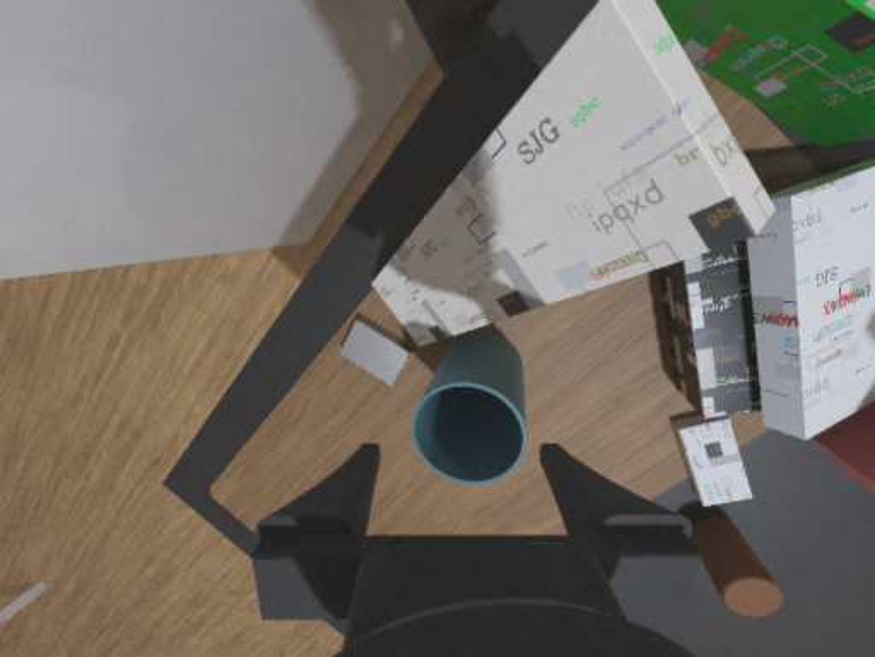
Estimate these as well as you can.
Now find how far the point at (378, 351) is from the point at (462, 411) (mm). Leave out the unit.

84

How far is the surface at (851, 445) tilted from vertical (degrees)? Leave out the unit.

0

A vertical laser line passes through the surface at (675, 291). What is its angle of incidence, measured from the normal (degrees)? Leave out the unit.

90

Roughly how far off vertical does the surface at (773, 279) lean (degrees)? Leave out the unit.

29

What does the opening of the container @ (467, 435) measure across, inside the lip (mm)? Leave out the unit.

62

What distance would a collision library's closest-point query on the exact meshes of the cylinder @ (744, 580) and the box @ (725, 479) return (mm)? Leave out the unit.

23

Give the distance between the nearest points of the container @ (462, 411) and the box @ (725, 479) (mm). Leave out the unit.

116

